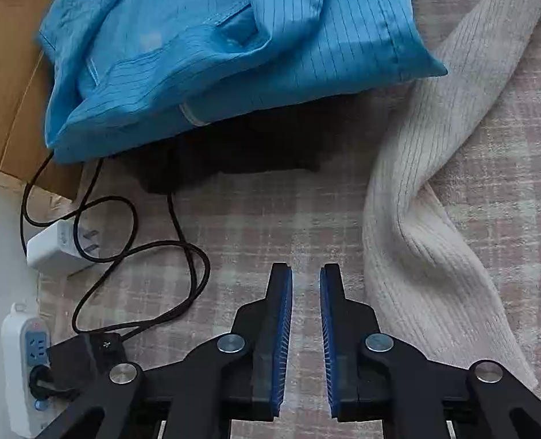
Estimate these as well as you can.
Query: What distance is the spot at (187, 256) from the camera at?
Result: From the lens, the spot at (187, 256) is about 23.5 cm away.
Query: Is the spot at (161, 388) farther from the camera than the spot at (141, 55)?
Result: no
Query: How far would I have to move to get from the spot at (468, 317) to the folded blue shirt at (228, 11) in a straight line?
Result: The segment joining the spot at (468, 317) and the folded blue shirt at (228, 11) has a length of 21.0 cm.
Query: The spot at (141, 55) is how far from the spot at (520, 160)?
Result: Taking depth into account, the spot at (520, 160) and the spot at (141, 55) are 23.5 cm apart.
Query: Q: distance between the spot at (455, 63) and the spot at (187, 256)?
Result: The estimated distance from the spot at (187, 256) to the spot at (455, 63) is 21.8 cm.
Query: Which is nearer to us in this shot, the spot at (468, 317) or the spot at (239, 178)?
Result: Between the spot at (239, 178) and the spot at (468, 317), the nearer to the camera turns out to be the spot at (468, 317).
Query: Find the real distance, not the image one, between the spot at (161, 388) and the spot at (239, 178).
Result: Between the spot at (161, 388) and the spot at (239, 178), the distance is 17.9 cm.
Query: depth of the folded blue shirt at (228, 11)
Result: The depth of the folded blue shirt at (228, 11) is 16.0 cm.
